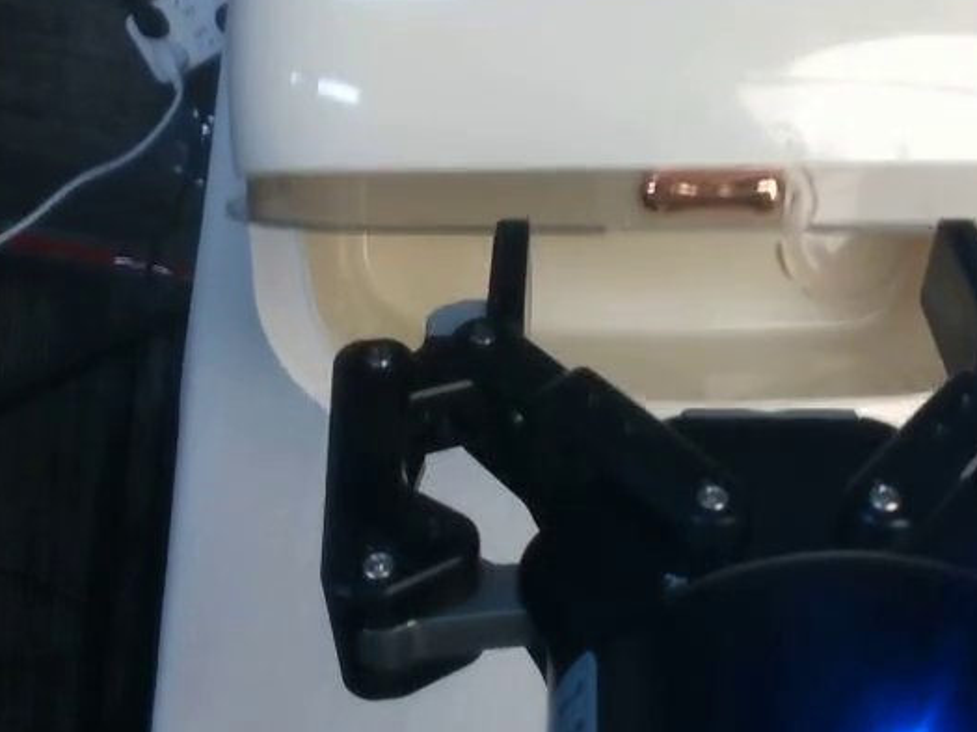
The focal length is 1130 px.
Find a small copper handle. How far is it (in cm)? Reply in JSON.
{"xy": [713, 190], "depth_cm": 34.1}
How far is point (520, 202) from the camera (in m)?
0.344
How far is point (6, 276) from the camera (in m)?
1.406
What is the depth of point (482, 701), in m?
0.678
